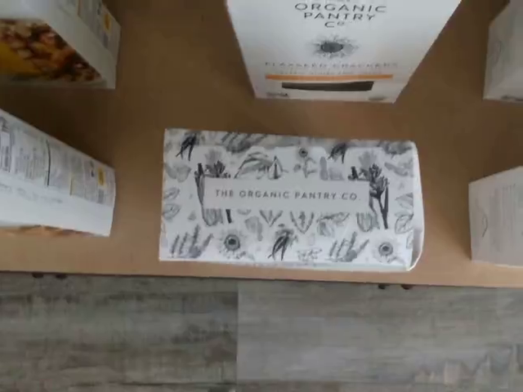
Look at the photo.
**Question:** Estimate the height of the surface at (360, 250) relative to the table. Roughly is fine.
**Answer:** About 18 centimeters

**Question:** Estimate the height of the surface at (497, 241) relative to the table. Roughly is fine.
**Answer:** About 6 centimeters

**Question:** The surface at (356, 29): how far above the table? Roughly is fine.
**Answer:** About 14 centimeters

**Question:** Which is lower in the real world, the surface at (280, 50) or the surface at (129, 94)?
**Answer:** The surface at (129, 94)

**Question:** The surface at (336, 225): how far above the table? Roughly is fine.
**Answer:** About 19 centimeters

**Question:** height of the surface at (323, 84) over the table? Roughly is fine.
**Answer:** About 5 centimeters

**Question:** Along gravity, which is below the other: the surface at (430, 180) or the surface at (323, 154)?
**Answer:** The surface at (430, 180)

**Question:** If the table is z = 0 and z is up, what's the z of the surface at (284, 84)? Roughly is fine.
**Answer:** About 4 centimeters

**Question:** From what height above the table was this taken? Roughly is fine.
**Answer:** About 41 centimeters

